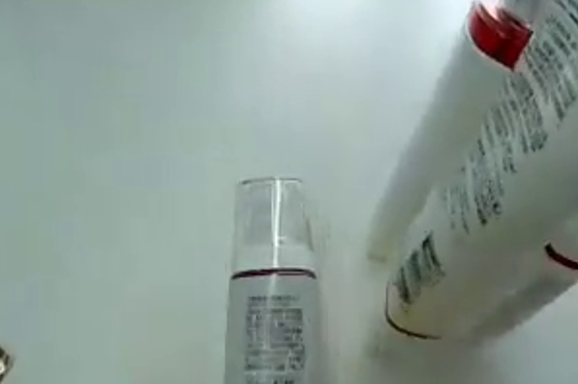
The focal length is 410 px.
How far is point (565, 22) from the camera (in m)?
0.066
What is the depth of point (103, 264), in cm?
18.4
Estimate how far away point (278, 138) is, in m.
0.246
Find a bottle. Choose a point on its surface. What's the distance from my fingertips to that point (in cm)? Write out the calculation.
Where the fingertips would meet: at (240, 374), depth ≈ 12.4 cm
Bottle: at (272, 353), depth ≈ 10.9 cm
Ahead = object depth - fingertip depth = 10.9 - 12.4 = -1.5 cm
Right of the fingertips ≈ 0.9 cm
Down from the fingertips ≈ -1.2 cm
Distance = sqrt(ahead^2 + right^2 + down^2) = sqrt((-1.5)^2 + 0.9^2 + (-1.2)^2) = 2.1 cm
